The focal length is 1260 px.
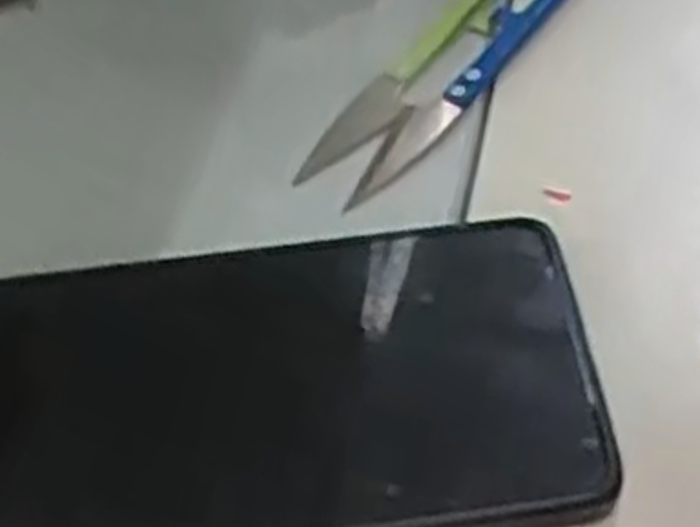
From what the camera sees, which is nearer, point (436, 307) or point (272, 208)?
point (436, 307)

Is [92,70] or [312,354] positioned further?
[92,70]

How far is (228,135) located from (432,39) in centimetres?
6.7

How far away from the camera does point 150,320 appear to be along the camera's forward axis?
0.287 meters

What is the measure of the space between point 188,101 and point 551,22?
10.8 cm

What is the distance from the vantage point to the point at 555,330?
28.1 cm

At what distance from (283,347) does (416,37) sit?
110 mm

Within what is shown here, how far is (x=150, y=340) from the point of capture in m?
0.288

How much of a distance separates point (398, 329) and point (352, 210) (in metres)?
0.043

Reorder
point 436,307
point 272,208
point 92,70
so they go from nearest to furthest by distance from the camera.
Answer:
point 436,307
point 272,208
point 92,70

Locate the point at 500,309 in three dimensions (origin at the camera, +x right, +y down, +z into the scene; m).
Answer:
(0.034, 0.010, 0.280)

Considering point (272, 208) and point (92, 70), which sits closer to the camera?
point (272, 208)

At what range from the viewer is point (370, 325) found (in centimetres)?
28.3

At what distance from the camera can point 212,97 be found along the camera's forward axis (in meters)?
0.369

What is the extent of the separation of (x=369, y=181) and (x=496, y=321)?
0.057 metres

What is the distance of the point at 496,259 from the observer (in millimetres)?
285

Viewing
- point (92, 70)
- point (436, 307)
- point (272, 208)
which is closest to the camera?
point (436, 307)

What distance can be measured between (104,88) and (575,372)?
0.177 meters

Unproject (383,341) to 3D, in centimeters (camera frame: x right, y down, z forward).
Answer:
(0.8, 1.8, 28.5)

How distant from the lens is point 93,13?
0.360 metres

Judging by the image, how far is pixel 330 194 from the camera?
0.314m

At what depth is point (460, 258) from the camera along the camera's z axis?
0.932ft

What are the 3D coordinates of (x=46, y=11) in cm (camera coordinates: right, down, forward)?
(-8.7, -7.2, 36.8)
